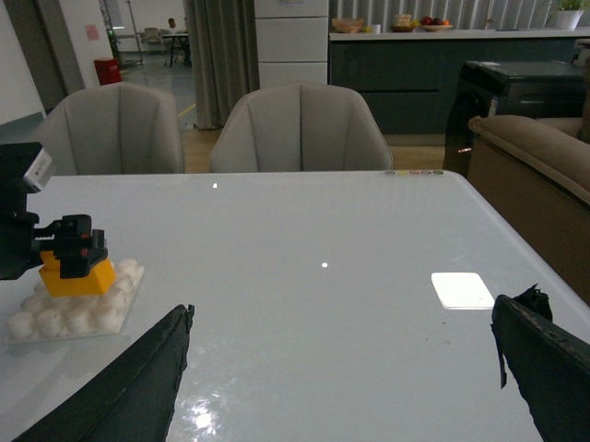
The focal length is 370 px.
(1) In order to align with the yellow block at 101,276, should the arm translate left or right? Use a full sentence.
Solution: Horizontally, the yellow block at 101,276 is offset from the gripper to the left.
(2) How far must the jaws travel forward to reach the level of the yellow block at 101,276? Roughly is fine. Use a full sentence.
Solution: Along where the gripper points, the separation between its tips and the yellow block at 101,276 is 10 in.
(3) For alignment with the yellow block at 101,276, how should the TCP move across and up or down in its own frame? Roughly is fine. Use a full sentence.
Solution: To center the yellow block at 101,276 on the tool axis, the gripper moves 9 in left and 7 in down.
